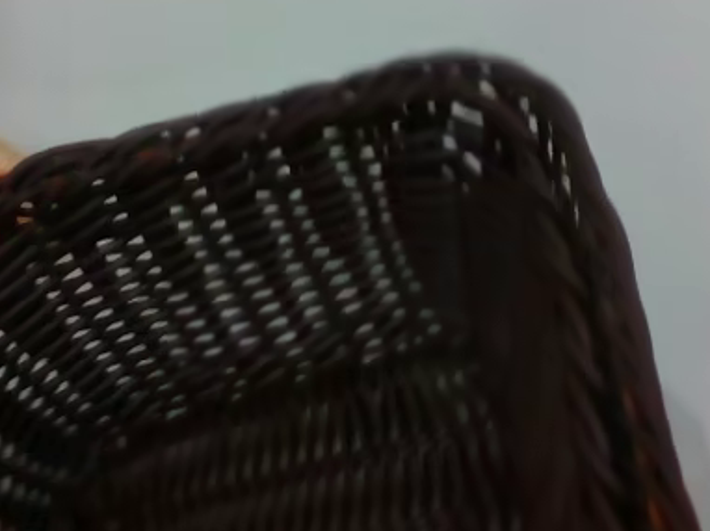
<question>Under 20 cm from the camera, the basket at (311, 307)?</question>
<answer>no</answer>
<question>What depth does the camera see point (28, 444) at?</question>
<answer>34.5 cm.</answer>
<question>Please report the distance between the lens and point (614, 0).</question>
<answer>About 49.7 cm.</answer>
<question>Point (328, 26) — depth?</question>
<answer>Roughly 48.6 cm from the viewpoint.</answer>
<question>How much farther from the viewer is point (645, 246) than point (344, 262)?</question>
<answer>6.6 cm, approximately.</answer>
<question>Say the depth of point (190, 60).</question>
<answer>It's roughly 47.3 cm from the lens.</answer>
